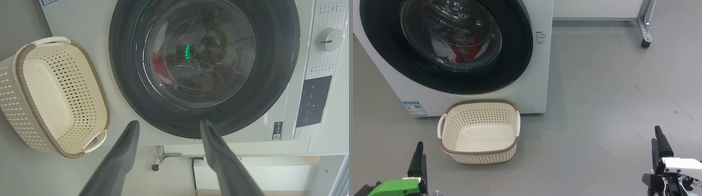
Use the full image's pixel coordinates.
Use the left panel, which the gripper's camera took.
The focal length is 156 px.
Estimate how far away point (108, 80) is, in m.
0.48
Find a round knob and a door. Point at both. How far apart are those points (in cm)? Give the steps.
Round knob: at (330, 39), depth ≈ 34.0 cm
Door: at (281, 49), depth ≈ 35.1 cm
Gap across the image ≈ 11.8 cm
Depth gap = 35.1 − 34.0 = 1.1 cm
Straight-line distance = √(gap across the image² + depth gap²) = √(11.8² + 1.1²) = 11.9 cm
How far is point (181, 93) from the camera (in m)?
0.49
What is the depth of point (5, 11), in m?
0.35
